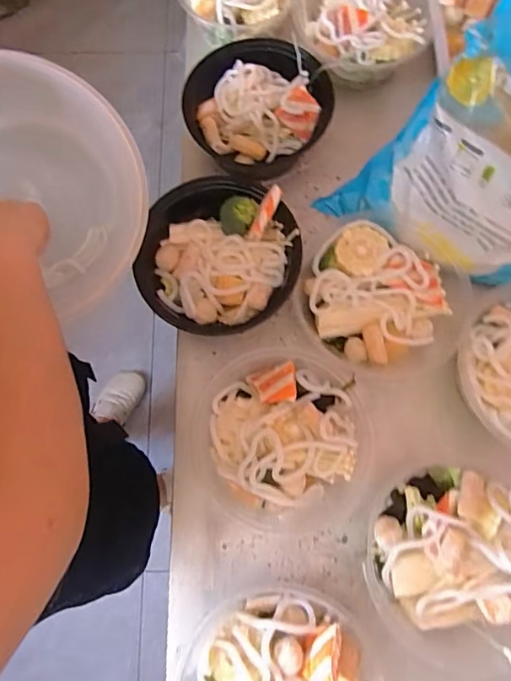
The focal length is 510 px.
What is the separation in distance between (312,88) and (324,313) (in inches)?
10.24

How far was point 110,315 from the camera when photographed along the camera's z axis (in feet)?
5.009

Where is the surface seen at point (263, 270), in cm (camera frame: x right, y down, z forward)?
(0.6, -7.8, 51.5)

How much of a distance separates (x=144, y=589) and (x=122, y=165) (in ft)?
3.797

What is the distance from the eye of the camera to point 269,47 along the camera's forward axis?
55.8cm

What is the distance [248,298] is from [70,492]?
28.3cm

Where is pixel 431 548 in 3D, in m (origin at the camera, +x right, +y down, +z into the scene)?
(0.148, 0.171, 0.473)

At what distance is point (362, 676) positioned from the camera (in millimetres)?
461

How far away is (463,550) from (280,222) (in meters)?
0.335

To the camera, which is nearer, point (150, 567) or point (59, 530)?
point (59, 530)

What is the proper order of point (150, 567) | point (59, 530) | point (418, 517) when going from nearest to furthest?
1. point (59, 530)
2. point (418, 517)
3. point (150, 567)

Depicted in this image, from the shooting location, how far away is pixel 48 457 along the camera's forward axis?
0.903 ft

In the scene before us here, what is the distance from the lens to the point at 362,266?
1.661 ft

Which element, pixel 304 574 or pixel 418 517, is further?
pixel 304 574

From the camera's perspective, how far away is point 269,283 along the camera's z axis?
0.520m

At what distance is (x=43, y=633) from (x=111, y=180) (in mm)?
1232

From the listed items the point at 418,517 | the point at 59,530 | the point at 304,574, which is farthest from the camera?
the point at 304,574

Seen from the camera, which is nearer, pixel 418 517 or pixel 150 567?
pixel 418 517

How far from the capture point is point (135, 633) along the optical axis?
1.313 metres

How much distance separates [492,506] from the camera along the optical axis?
17.97 inches

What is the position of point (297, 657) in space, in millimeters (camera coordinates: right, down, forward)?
(31, 251, 454)

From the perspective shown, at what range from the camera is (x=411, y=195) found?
1.680 ft

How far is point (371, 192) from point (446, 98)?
0.416 ft
